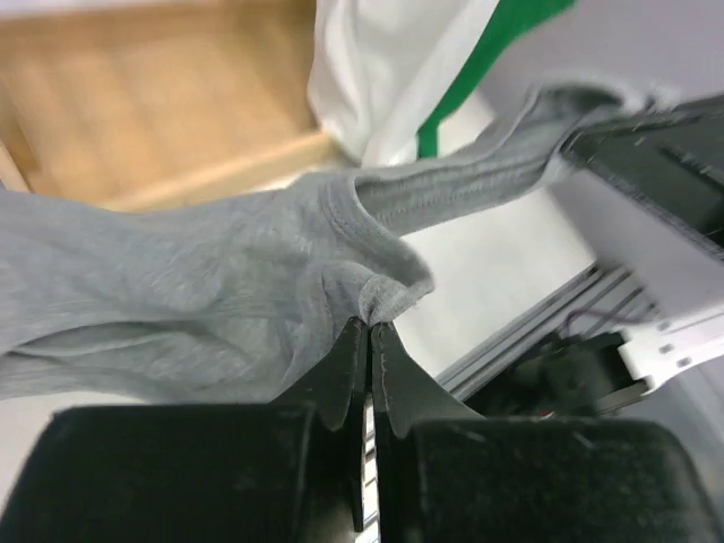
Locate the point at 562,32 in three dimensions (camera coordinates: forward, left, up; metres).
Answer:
(0.618, -0.276, 0.339)

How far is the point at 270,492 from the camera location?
0.030 metres

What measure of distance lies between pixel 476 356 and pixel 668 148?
1.276 ft

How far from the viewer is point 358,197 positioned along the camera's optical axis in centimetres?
17.6

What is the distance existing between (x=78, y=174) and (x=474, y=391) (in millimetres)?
479

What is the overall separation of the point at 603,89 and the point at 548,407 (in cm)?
36.4

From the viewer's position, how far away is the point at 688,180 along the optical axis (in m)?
0.178

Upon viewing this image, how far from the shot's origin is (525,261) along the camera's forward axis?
0.625 m

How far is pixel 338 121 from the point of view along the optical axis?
1.666ft

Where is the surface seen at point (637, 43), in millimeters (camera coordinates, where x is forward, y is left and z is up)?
(556, -343, 291)

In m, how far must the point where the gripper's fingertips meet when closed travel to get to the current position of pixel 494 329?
0.444

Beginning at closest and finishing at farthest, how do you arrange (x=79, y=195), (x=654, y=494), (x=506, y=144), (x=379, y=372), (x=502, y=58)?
(x=654, y=494), (x=379, y=372), (x=506, y=144), (x=79, y=195), (x=502, y=58)

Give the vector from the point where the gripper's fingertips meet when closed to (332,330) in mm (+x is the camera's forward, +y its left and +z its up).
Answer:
(5, 13, -1)

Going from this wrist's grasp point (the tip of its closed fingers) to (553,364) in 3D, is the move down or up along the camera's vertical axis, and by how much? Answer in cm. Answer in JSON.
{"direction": "down", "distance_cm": 7.1}

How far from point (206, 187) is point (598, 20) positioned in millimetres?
546

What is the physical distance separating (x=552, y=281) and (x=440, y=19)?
388 mm

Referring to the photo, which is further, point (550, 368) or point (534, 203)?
point (534, 203)

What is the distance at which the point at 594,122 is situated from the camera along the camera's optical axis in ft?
0.603

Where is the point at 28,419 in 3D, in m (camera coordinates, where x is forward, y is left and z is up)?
(0.354, 0.274, -0.119)

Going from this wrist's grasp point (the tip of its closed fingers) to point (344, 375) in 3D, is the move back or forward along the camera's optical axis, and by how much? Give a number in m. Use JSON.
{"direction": "back", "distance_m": 0.056}

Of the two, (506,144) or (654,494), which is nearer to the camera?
(654,494)

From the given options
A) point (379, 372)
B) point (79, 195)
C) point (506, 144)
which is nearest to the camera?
point (379, 372)

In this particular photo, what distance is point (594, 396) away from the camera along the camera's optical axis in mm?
401

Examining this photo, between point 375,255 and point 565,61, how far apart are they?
62.0 cm

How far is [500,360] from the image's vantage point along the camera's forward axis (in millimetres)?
539

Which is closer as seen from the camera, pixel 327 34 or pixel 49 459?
pixel 49 459

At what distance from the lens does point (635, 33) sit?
55.3 centimetres
